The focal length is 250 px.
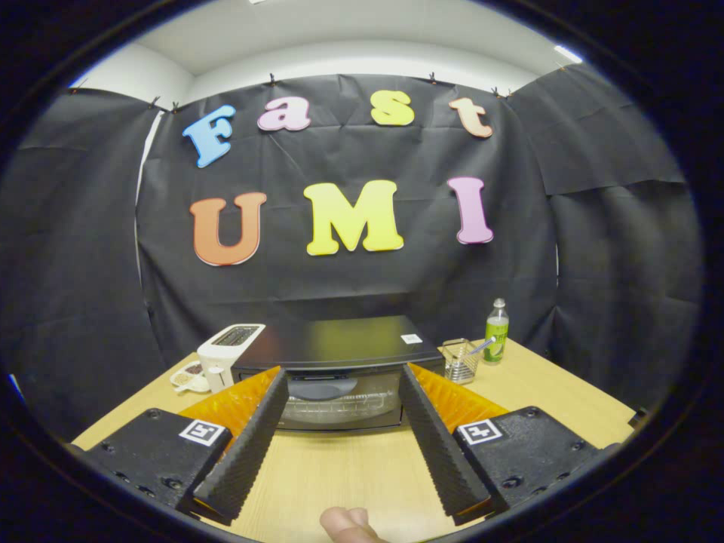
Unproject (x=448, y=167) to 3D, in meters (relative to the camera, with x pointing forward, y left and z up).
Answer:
(0.952, -0.384, 0.522)

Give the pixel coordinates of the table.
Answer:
(339, 467)

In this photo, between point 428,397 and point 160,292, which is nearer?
point 428,397

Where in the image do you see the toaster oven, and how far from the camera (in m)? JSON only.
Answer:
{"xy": [339, 369], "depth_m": 0.304}

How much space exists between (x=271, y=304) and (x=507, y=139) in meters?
1.454

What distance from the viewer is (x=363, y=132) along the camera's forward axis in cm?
90.1

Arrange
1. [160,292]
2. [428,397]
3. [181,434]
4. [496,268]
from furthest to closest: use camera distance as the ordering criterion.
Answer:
[496,268] → [160,292] → [428,397] → [181,434]

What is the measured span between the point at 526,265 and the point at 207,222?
1365 mm

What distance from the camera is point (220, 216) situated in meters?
0.825

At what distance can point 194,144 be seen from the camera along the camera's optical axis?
796 mm

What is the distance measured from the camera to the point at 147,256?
731 mm

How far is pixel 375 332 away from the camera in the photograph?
444 millimetres

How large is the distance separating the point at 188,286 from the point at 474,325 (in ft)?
3.757

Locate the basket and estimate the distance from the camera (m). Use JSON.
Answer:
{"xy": [460, 360], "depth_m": 0.497}

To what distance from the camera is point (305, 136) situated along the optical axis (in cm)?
87.5

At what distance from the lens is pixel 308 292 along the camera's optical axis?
2.785 feet

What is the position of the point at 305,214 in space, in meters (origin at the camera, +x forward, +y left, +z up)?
(0.885, 0.210, 0.246)

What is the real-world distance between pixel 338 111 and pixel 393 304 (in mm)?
982

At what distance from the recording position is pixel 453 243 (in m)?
0.923

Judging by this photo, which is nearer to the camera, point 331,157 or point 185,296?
point 185,296
